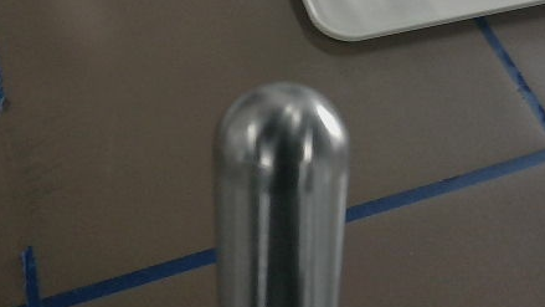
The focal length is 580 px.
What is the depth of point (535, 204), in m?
0.400
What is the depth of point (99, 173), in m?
0.391
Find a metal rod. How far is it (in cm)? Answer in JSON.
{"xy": [282, 157], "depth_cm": 9.2}
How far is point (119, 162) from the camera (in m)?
0.395
